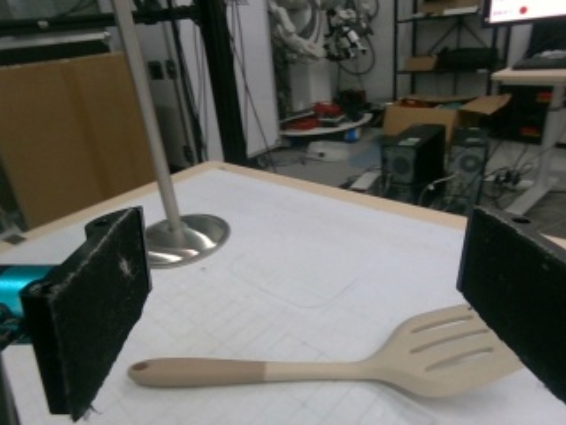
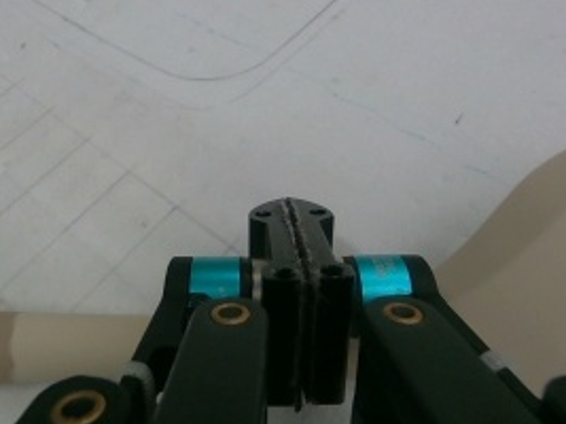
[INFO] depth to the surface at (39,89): 15 centimetres
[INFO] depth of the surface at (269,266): 8 centimetres
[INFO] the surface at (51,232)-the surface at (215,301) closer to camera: the surface at (215,301)
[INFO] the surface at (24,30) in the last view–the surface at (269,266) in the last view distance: 15 centimetres
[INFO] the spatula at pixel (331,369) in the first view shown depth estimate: 31 centimetres
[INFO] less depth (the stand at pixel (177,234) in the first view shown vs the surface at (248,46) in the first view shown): the stand at pixel (177,234) in the first view shown
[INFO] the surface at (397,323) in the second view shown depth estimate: 7 centimetres
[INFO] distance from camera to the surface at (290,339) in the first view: 35 centimetres
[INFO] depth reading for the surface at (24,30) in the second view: 16 centimetres
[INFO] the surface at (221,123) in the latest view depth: 14 centimetres
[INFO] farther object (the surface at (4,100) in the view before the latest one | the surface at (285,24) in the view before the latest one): the surface at (285,24) in the view before the latest one
